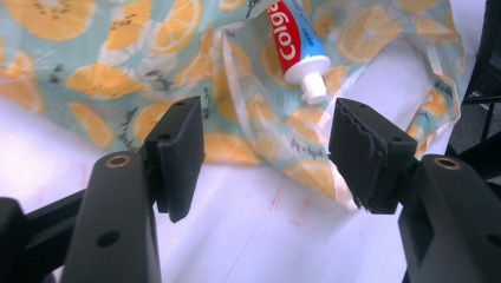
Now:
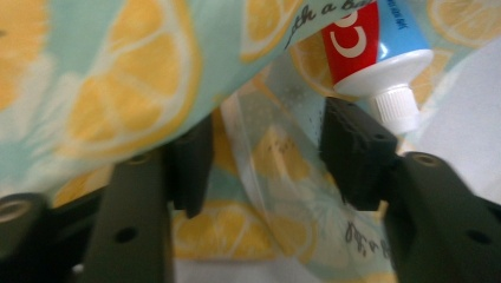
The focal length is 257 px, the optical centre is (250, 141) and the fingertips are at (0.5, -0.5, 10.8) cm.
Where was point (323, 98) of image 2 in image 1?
[280, 87]
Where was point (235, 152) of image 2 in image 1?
[236, 107]
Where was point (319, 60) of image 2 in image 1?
[278, 65]
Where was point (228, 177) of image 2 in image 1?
[231, 121]
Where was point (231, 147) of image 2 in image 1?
[233, 105]
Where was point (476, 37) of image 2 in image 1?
[362, 57]
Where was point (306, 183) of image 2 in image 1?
[273, 122]
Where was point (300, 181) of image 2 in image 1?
[270, 121]
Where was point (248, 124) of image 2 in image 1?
[243, 93]
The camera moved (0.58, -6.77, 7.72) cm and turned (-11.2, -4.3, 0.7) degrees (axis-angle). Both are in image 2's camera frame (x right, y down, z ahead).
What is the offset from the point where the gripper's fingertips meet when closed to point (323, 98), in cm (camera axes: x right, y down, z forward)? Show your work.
In image 1: (280, 87)
Lens distortion: small
Corrected for the turn = (280, 87) rotated by (11.2, 4.3, -0.7) degrees = (301, 30)
Disparity in y = 30 − 98 = -68 px
Pixels from centre = 30 − 141 = -111 px
Depth = (focal length × move down − pixels from centre × move ahead) ÷ disparity = (257 × (-6.77) − (-111) × 7.72) ÷ (-68) = (-1739.89 − (-856.92)) ÷ (-68) = -882.97 ÷ (-68) = 13.0 cm
Right of the camera = (x − centre x) × depth ÷ focal length = (323 − 250) × 13.0 ÷ 257 = 3.7 cm
Down from the camera = (y − centre y) × depth ÷ focal length = (98 − 141) × 13.0 ÷ 257 = -2.2 cm
From the fingertips = (right, down, depth) − fingertips = (3.7, -2.2, 13.0) − (0.5, -0.5, 10.8) = (3.2, -1.7, 2.2) cm
Between the fingers? no
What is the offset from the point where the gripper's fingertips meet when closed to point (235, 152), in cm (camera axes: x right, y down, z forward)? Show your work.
In image 1: (236, 107)
Lens distortion: small
Corrected for the turn = (236, 107) rotated by (11.2, 4.3, -0.7) degrees = (254, 54)
Disparity in y = 54 − 152 = -98 px
Pixels from centre = 54 − 141 = -87 px
Depth = (focal length × move down − pixels from centre × move ahead) ÷ disparity = (257 × (-6.77) − (-87) × 7.72) ÷ (-98) = (-1739.89 − (-671.64)) ÷ (-98) = -1068.25 ÷ (-98) = 10.9 cm
Right of the camera = (x − centre x) × depth ÷ focal length = (235 − 250) × 10.9 ÷ 257 = -0.6 cm
Down from the camera = (y − centre y) × depth ÷ focal length = (152 − 141) × 10.9 ÷ 257 = 0.5 cm
From the fingertips = (right, down, depth) − fingertips = (-0.6, 0.5, 10.9) − (0.5, -0.5, 10.8) = (-1.1, 1.0, 0.1) cm
Between the fingers? yes
